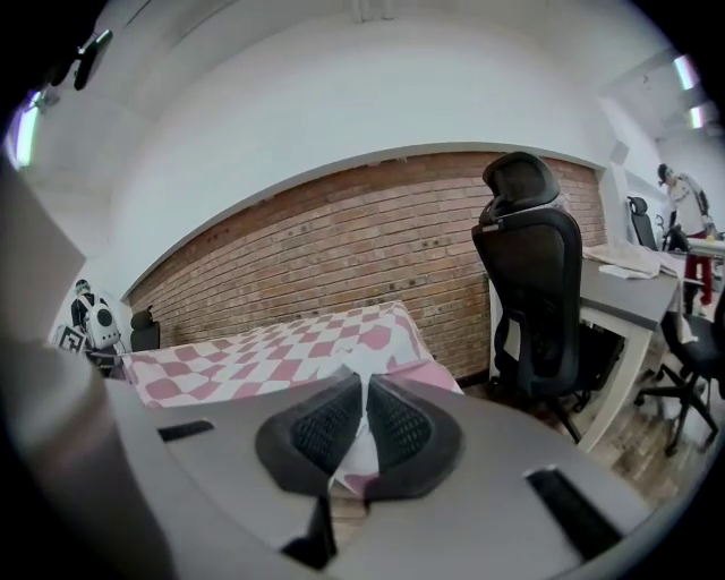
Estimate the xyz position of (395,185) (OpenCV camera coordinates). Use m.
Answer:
(0.149, -0.522, 0.788)

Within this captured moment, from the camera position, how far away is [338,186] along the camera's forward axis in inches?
31.63

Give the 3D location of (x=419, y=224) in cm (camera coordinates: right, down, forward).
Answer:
(26.9, -31.9, 81.7)

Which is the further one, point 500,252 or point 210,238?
point 210,238

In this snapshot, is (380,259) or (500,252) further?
(380,259)

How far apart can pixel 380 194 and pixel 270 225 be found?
0.63 m

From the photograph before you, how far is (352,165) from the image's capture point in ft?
2.37

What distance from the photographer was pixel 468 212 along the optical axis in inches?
30.99

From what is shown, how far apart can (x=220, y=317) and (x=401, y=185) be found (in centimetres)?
143.3

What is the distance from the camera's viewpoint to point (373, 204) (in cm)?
81.3

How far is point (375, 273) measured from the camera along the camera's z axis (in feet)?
2.87

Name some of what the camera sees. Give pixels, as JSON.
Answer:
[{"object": "tablecloth", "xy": [272, 351]}]

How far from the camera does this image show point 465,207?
784mm

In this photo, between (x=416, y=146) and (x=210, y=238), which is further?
(x=210, y=238)

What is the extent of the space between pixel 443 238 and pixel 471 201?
273 millimetres

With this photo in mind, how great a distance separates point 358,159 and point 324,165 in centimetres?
16.0

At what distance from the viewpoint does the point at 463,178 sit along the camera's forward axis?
0.75m

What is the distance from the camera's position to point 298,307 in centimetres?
93.1
